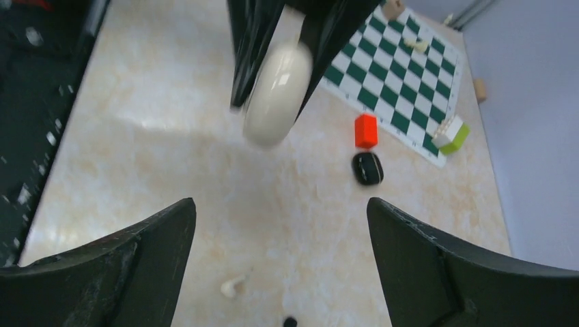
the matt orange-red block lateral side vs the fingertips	Right
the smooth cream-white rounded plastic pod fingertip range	5.2 centimetres
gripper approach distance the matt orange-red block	26.3 centimetres
